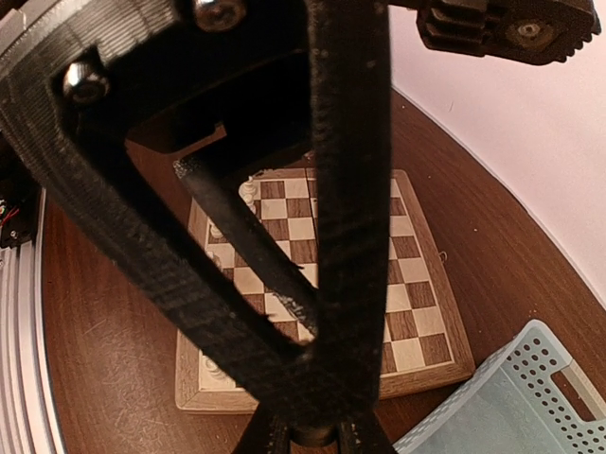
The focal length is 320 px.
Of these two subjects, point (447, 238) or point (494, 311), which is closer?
point (494, 311)

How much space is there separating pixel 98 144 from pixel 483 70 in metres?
0.61

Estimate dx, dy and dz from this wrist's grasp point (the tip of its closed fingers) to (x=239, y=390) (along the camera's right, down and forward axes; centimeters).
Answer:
(-6.1, 8.8, 15.6)

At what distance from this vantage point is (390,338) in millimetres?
289

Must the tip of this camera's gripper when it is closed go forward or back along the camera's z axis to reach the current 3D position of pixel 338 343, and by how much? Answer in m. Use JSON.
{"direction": "back", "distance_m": 0.050}

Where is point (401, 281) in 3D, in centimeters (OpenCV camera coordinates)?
(10.0, 6.0, 32.9)

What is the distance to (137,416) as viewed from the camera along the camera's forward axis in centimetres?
23.8

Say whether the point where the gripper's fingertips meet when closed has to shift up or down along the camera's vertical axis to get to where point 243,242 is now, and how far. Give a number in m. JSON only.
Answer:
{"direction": "up", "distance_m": 0.049}

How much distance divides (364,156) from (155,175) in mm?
457

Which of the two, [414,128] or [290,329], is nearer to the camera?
[290,329]

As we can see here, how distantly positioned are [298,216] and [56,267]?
321mm

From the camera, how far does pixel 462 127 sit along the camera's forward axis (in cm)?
55.8

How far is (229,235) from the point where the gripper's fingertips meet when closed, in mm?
58

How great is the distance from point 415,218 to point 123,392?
0.38m

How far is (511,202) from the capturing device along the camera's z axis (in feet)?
1.52

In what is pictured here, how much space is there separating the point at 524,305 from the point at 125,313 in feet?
1.58

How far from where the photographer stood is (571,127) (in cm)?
36.0

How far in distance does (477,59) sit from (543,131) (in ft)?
0.58

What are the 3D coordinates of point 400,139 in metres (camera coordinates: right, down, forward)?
(0.160, -0.148, 0.529)

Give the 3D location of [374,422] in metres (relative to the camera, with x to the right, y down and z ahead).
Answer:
(0.016, 0.048, 0.067)

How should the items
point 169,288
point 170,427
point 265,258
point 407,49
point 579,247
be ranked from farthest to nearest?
point 407,49
point 579,247
point 170,427
point 265,258
point 169,288

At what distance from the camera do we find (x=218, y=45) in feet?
0.13

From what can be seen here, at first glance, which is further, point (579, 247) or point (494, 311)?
point (579, 247)

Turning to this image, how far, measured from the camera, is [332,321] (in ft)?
0.14

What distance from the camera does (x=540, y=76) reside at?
0.38 meters

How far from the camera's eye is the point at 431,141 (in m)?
0.54

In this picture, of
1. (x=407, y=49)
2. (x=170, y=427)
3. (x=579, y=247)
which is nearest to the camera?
(x=170, y=427)
